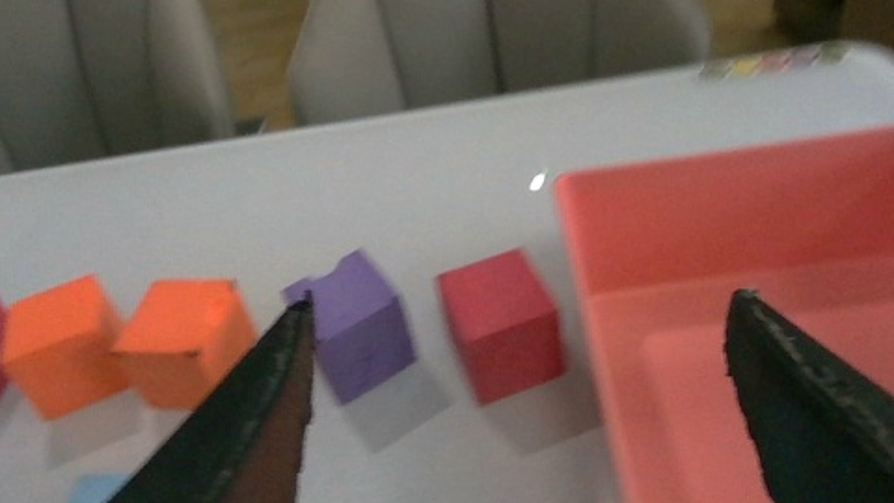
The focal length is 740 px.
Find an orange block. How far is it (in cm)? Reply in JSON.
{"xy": [64, 328], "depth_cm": 48.3}
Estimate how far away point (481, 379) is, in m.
0.443
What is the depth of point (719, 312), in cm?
47.7
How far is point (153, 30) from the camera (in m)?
0.910
